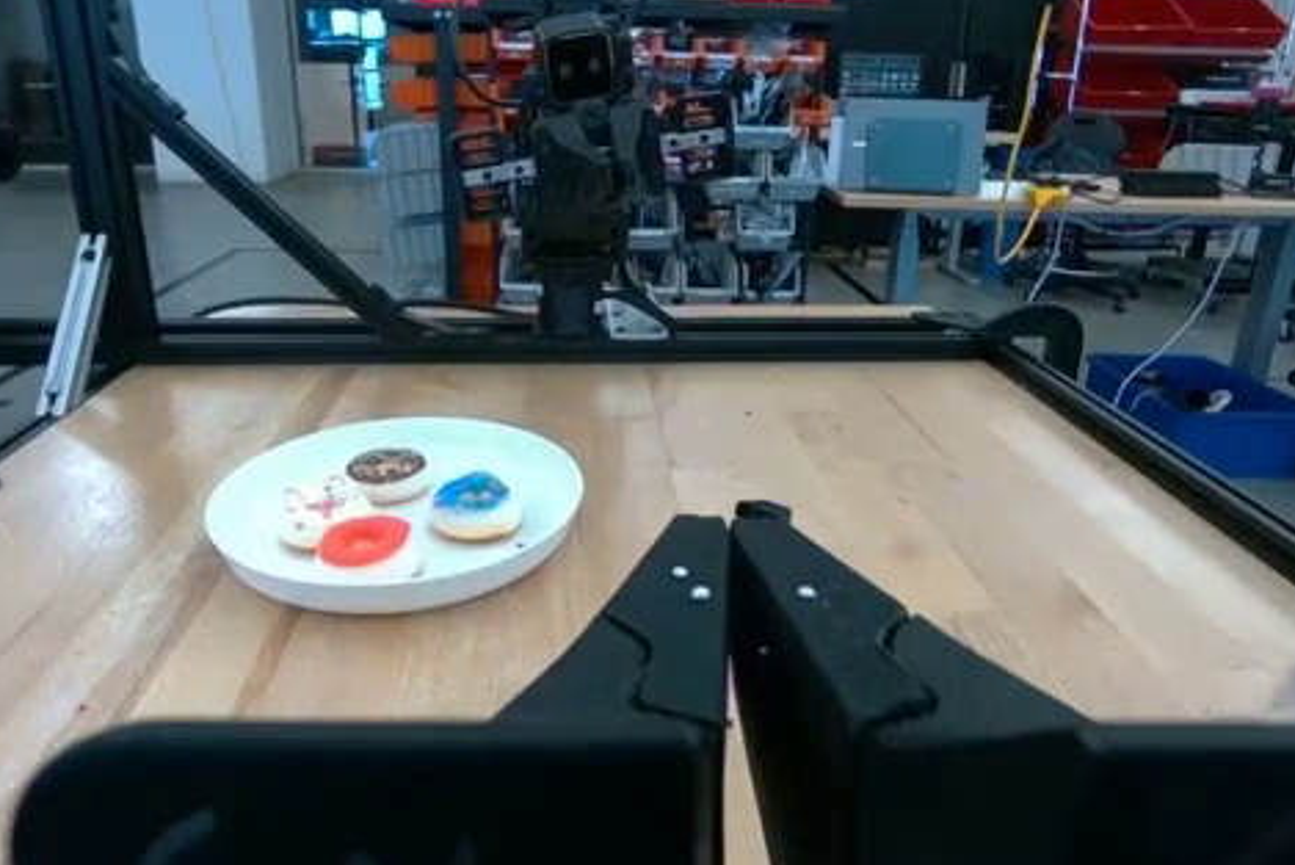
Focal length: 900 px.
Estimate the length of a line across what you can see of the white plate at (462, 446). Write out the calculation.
Physical span ≈ 18.4 cm
Opposite edges: (205, 515), (572, 515)
Apparent span = 572 − 205 = 367 px
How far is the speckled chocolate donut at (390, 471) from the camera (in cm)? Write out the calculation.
Physical span ≈ 4.2 cm
Opposite edges: (349, 476), (426, 476)
Apparent span = 426 − 349 = 77 px
Depth = focal length × physical span ÷ apparent span = 900 × 4.2 ÷ 77 = 49.1 cm
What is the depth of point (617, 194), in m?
0.557
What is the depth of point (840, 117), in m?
2.226
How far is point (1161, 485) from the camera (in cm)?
53.5
